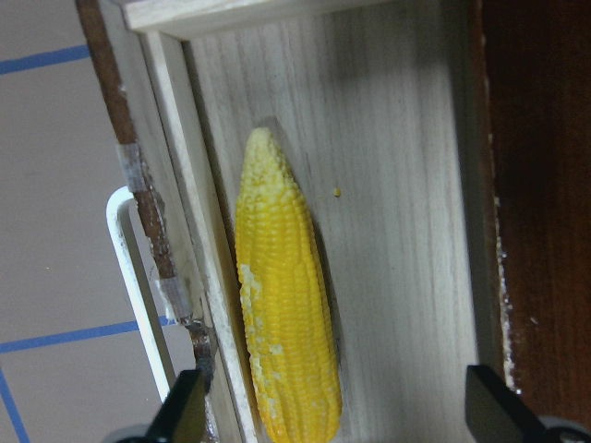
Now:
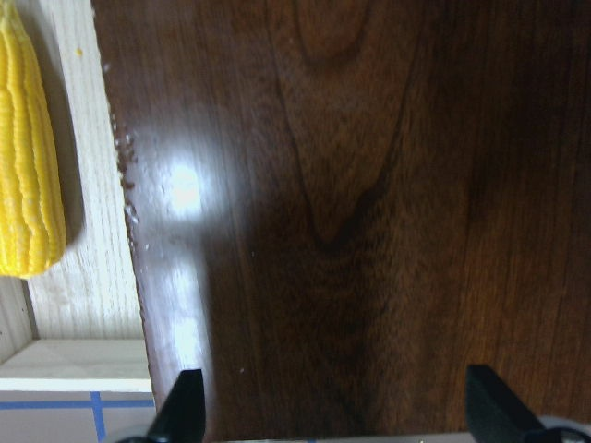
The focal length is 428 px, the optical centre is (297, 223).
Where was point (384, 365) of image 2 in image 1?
out of view
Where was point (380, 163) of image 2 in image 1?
out of view
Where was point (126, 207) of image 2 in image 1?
hidden
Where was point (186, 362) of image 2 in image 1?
out of view
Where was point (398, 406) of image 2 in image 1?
out of view
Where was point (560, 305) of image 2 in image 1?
out of view
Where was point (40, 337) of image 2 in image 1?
out of view
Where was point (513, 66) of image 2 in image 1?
out of view
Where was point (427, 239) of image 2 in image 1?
out of view
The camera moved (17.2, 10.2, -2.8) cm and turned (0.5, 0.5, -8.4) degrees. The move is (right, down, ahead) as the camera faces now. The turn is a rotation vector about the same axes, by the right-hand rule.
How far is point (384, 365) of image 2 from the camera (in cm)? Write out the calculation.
In image 1: out of view, so can't triangulate
Depth: about 24.5 cm
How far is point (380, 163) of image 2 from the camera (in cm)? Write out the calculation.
In image 1: out of view, so can't triangulate
Depth: about 21.7 cm
